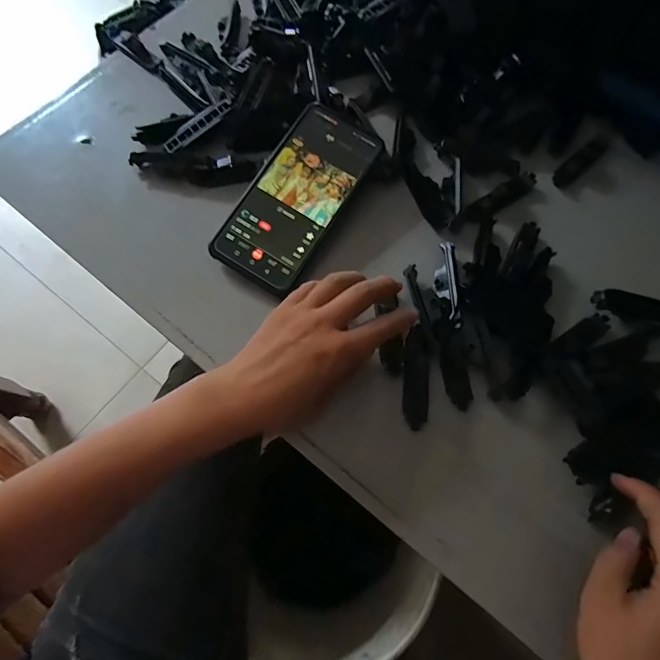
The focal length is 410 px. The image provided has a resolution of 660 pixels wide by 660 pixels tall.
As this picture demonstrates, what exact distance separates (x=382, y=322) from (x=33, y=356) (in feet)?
3.20

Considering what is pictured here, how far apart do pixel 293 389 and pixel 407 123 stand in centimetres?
29.8

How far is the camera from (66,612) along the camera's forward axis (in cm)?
36.7

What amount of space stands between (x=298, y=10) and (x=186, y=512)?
21.31 inches

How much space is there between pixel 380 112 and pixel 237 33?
0.18 m

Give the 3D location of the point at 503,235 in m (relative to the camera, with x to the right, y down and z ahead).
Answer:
(0.157, -0.085, 0.367)

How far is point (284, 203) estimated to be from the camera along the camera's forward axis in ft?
1.15

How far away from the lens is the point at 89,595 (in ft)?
1.21

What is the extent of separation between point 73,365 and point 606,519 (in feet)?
3.37

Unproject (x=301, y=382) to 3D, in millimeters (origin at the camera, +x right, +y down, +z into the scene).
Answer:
(-19, 35, 269)

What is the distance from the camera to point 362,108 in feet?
1.36

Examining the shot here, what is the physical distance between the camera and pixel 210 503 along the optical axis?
0.44 meters

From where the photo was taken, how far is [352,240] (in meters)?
0.36

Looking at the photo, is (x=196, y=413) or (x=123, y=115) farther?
(x=123, y=115)

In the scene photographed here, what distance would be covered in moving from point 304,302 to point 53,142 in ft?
1.04

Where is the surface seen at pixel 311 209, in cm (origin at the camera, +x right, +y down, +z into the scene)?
(-1.6, -10.4, 35.0)

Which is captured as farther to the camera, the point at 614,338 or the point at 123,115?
the point at 123,115

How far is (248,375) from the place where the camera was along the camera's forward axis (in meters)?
0.27

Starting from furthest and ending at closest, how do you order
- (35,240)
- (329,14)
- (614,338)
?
1. (35,240)
2. (329,14)
3. (614,338)

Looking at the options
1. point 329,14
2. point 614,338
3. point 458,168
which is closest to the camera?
point 614,338

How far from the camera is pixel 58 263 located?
1.01 m

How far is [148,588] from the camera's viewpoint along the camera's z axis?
0.39 meters

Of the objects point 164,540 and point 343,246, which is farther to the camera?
point 164,540
